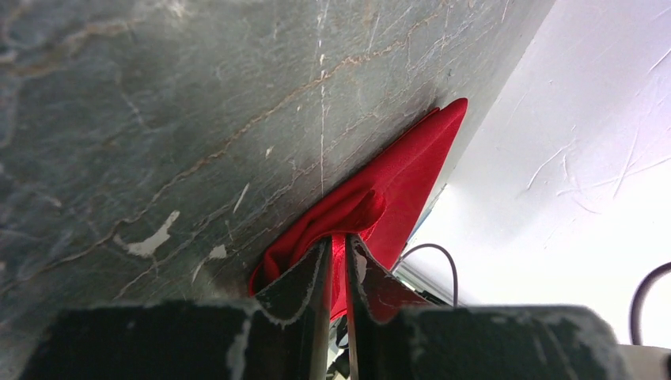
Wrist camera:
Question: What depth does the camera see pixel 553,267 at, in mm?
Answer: Roughly 692 mm from the viewpoint.

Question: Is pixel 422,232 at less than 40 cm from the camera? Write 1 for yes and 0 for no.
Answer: 0

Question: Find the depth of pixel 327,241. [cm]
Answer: 12.2 cm or so.

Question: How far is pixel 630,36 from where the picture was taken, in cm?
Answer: Roughly 47.2 cm from the viewpoint.

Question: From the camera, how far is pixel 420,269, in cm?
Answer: Looks like 86.7 cm.

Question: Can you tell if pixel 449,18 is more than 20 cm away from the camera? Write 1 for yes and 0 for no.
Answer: 0

